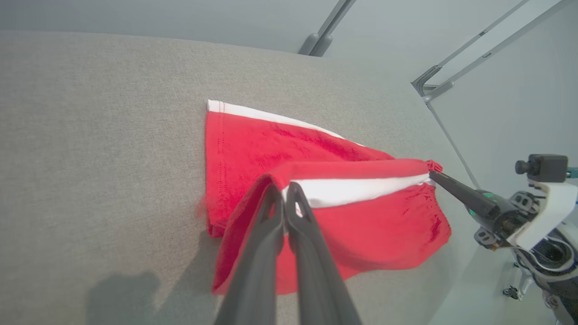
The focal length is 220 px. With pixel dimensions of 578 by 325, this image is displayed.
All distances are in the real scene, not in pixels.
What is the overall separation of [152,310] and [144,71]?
23.5 cm

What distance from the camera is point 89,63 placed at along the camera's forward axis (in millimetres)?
211

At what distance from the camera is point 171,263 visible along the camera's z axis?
174 millimetres

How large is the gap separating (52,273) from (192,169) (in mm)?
121

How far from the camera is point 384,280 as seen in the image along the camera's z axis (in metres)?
0.288

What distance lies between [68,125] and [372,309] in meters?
0.364

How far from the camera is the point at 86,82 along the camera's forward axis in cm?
20.1

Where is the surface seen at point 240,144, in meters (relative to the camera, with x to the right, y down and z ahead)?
(-0.052, -0.033, 0.242)

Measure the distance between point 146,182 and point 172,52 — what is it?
0.181 meters

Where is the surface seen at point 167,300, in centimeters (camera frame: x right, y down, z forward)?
(-9.1, 9.4, 16.3)

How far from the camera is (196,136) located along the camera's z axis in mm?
234

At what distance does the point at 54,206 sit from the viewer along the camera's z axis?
15.0cm

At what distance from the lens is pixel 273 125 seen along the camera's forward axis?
10.64 inches

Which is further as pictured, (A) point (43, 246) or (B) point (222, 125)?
(B) point (222, 125)

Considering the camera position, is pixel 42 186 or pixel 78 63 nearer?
pixel 42 186

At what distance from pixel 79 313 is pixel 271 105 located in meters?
0.265

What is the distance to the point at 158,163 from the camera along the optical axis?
0.662ft

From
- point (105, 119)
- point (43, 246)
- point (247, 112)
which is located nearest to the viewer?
point (43, 246)

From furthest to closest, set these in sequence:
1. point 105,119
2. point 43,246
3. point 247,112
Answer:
point 247,112
point 105,119
point 43,246

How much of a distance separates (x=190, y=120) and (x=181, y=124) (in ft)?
0.038

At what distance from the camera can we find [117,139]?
19.2cm

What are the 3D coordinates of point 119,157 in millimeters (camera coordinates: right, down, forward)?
(-145, -15, 187)

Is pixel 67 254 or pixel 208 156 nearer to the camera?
pixel 67 254
